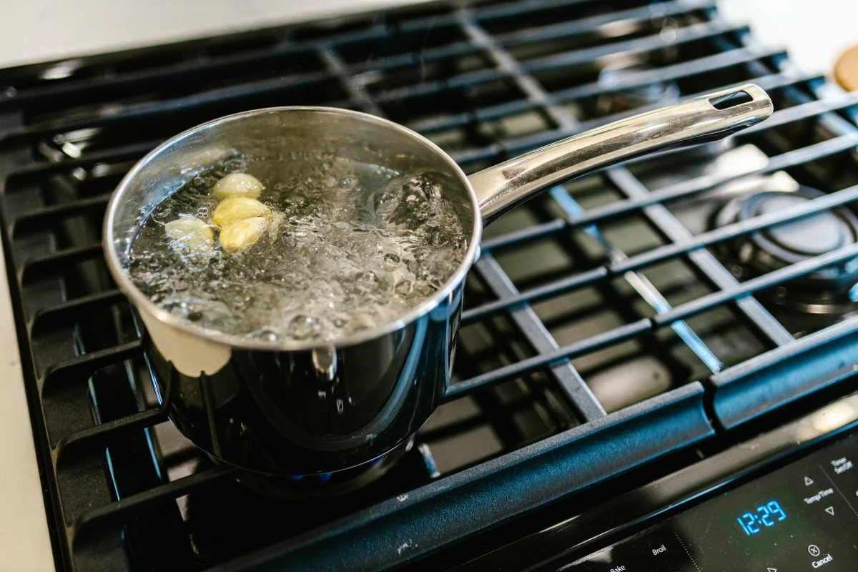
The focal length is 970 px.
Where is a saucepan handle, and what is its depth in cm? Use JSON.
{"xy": [618, 145], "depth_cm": 47.4}
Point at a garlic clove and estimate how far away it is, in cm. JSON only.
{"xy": [237, 210], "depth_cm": 46.9}
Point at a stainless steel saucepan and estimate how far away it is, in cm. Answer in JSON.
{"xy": [387, 357], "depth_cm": 39.5}
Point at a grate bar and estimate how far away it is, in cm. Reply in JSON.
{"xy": [501, 277], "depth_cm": 54.5}
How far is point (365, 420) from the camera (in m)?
0.42
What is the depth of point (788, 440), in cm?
48.6
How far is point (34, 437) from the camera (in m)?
0.48
